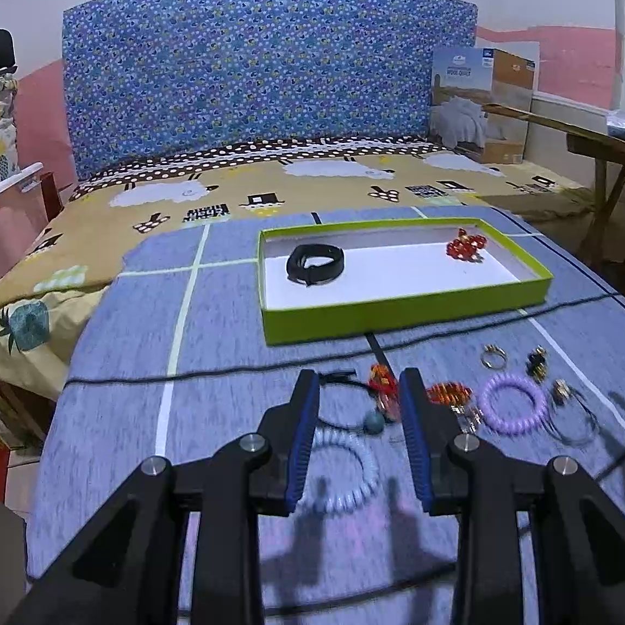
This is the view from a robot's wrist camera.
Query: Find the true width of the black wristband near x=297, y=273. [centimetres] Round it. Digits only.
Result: 6
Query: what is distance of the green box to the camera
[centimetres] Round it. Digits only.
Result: 25
